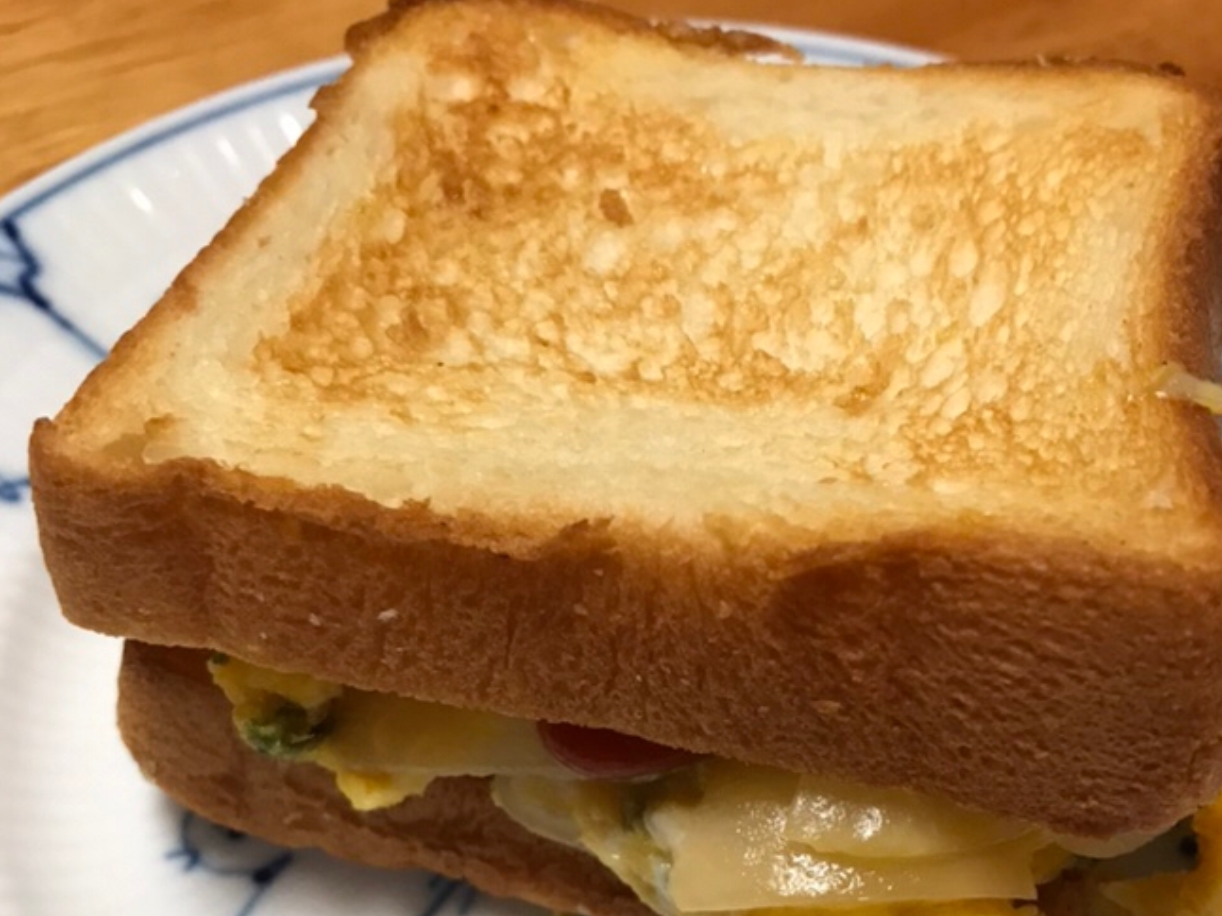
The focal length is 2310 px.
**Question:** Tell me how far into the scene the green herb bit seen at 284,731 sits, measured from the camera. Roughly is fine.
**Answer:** 23 cm

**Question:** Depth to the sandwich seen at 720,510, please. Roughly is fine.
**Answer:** 22 cm

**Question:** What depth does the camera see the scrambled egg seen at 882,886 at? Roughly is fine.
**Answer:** 22 cm

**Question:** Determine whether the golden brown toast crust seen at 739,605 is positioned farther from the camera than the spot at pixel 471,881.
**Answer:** no

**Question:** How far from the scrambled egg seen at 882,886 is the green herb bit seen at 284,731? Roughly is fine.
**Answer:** 6 cm

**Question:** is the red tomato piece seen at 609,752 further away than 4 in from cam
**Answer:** yes

